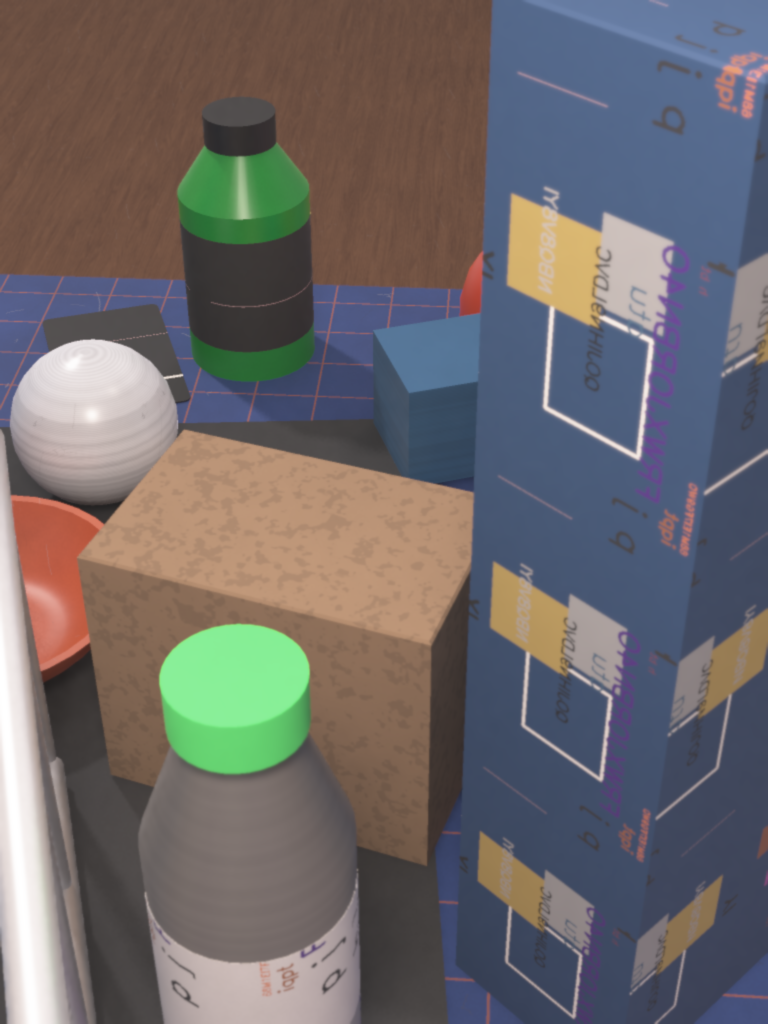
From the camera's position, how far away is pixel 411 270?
8.218 ft

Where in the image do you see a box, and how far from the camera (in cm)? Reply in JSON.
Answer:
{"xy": [312, 584], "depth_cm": 43.9}

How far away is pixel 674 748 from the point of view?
0.34 m

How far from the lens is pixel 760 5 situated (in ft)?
0.89

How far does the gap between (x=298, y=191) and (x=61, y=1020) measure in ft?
1.45

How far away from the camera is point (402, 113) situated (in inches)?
117.64

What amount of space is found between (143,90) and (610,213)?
2945mm

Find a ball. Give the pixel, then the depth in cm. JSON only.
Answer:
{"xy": [92, 421], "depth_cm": 57.6}

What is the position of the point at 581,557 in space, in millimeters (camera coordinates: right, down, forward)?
(41, 9, 329)

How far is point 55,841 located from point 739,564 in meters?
0.22

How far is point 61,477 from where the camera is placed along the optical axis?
58.6 centimetres

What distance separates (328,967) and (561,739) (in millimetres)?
73

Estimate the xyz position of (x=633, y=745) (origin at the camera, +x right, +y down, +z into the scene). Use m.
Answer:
(0.054, 0.051, 0.344)

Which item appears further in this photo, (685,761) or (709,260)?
(685,761)

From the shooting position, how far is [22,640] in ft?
1.16

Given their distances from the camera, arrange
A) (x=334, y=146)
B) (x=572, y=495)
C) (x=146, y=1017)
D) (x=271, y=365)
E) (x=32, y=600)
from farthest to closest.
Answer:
(x=334, y=146), (x=271, y=365), (x=32, y=600), (x=146, y=1017), (x=572, y=495)

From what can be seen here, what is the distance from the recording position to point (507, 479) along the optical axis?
33.7cm

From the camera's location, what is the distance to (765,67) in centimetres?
25.0

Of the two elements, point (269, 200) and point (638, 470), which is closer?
point (638, 470)
